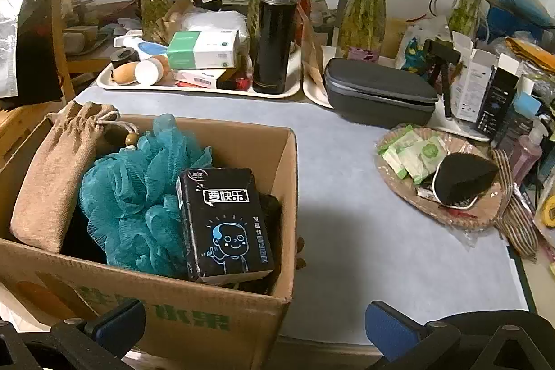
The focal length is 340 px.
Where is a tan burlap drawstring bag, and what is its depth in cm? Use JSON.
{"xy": [54, 175], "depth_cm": 24.5}
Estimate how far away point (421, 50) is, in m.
0.612
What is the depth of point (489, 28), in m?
0.782
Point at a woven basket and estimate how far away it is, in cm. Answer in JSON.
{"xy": [401, 188], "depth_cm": 47.5}
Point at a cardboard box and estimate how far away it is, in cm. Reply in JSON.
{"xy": [153, 305], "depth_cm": 21.2}
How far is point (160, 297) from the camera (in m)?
0.201
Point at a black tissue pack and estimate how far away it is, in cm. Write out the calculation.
Position in the image: (223, 224)
Opposite edges: (183, 230), (265, 219)
Apparent span = √((265 - 183)² + (230 - 219)²) = 83 px
Real span ≈ 5.3 cm
Depth = focal length · real span / apparent span = 340 · 5.3 / 83 = 21.7 cm
